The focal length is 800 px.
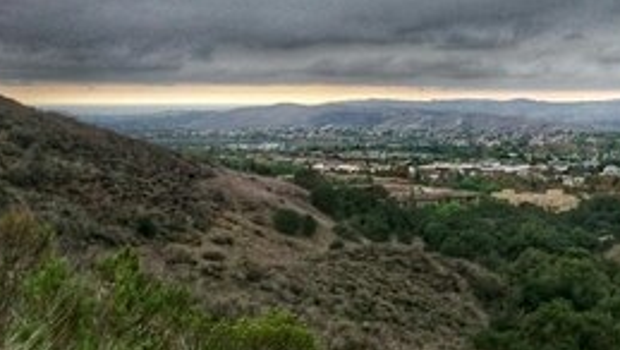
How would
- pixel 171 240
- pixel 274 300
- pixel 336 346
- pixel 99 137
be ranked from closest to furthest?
1. pixel 336 346
2. pixel 274 300
3. pixel 171 240
4. pixel 99 137

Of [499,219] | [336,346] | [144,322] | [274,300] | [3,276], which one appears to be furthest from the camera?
[499,219]

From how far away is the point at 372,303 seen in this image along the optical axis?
25.5 m

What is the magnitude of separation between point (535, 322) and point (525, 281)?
9.53 meters

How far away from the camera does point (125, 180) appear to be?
34.6m

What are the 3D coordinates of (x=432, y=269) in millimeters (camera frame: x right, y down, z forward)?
(5102, 3918, 32847)

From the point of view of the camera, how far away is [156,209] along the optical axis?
31574 millimetres

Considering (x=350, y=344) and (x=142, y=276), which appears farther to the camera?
(x=350, y=344)

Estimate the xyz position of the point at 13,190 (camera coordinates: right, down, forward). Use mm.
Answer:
(-9288, 465, 27619)

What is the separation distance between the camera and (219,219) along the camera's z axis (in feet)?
111

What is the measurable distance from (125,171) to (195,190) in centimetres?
303

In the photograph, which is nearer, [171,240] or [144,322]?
[144,322]

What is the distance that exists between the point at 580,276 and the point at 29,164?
22.0m

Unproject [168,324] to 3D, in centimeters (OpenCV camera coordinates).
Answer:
(-113, 124, 698)

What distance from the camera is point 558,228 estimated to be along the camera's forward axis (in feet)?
194

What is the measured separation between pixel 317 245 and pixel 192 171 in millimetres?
9433

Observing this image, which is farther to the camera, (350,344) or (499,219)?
(499,219)

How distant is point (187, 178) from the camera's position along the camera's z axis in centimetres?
3975

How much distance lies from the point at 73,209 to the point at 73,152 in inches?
396

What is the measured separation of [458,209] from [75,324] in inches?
2387

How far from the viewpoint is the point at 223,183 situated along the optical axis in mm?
41700

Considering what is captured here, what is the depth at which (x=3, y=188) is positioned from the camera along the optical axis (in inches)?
1091

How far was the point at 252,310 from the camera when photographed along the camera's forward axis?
15986 mm
